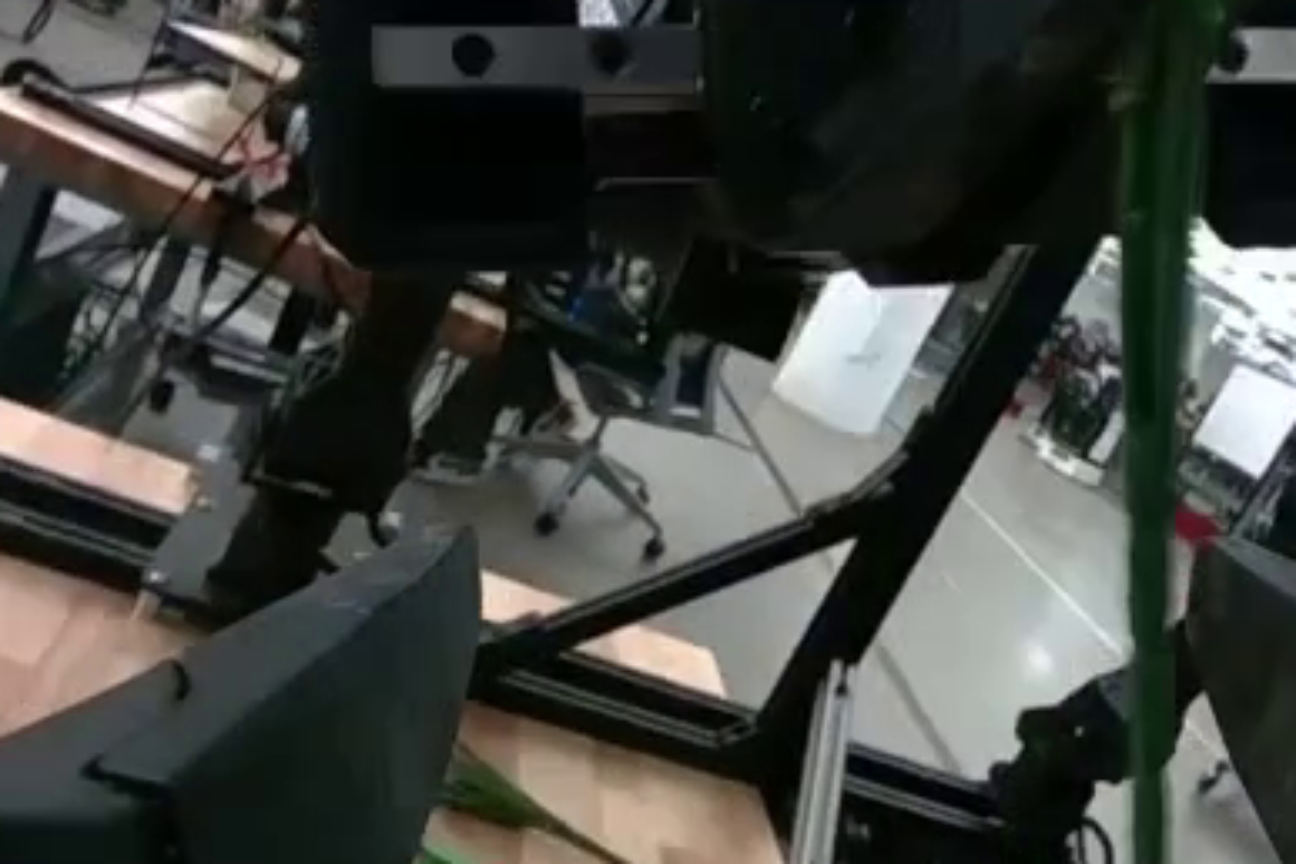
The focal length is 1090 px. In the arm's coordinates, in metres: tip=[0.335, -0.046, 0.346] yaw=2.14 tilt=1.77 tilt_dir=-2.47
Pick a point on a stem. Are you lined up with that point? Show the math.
Stem: pixel (1170, 293)
Spot straight below the gripper: (853, 590)
Error right in the image ~ 0.017 m
Error up in the image ~ 0.006 m
Image right, in the arm's axes = (cos(yaw), sin(yaw)) = (cos(2.14), sin(2.14)) = (-0.539, 0.842)
Image up, in the arm's axes = (-sin(yaw), cos(yaw)) = (-0.842, -0.539)
Move = error right * image right + error up * image up = 0.017 * (-0.539, 0.842) + 0.006 * (-0.842, -0.539) = (-0.014, 0.011) m
Target = tip + move = (0.335, -0.046) + (-0.014, 0.011) = (0.321, -0.035) m
Length of the move = sqrt((-0.014)**2 + 0.011**2) = 0.018 m
Lined up (within 0.02 m)? 0.018 < 0.02, so yes
